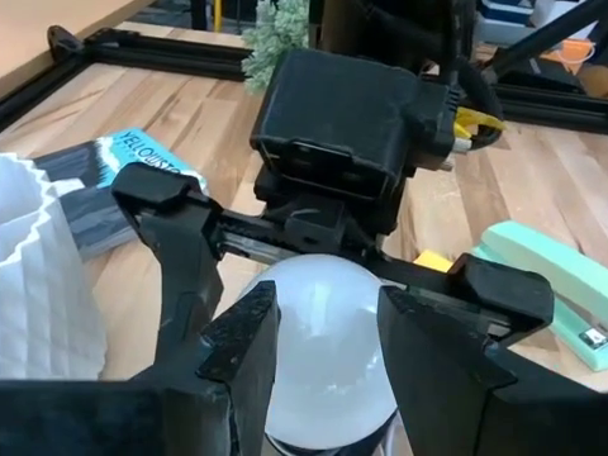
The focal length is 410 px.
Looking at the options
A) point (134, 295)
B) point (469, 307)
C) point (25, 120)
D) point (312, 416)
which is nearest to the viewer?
point (312, 416)

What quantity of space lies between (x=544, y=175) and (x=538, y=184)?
22 mm

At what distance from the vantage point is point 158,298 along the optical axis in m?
0.286

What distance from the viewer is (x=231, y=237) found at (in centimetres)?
17.7

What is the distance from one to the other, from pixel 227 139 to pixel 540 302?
0.366m

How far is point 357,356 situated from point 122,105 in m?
0.474

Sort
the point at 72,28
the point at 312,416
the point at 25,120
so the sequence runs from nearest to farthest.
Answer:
1. the point at 312,416
2. the point at 25,120
3. the point at 72,28

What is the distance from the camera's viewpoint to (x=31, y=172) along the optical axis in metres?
0.188

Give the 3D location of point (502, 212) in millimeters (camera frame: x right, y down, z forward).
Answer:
(188, -15, 402)

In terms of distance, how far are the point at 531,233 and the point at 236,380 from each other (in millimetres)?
321

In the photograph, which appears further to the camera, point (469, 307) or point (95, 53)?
point (95, 53)

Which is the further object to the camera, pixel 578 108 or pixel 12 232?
pixel 578 108

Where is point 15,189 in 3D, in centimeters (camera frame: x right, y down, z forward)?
(-14.3, -1.9, 19.4)

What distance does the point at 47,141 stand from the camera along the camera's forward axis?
1.358ft

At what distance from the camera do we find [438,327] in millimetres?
80

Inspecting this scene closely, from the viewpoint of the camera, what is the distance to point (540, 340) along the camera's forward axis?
297 mm

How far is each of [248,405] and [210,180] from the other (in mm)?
342

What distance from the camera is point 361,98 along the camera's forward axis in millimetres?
124

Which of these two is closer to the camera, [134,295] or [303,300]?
[303,300]

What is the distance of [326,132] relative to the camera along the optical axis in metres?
0.122

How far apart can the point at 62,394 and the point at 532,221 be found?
0.433 meters

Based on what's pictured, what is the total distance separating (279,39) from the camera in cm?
39.4

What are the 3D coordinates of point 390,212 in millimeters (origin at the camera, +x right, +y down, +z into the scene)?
(33, -6, 158)
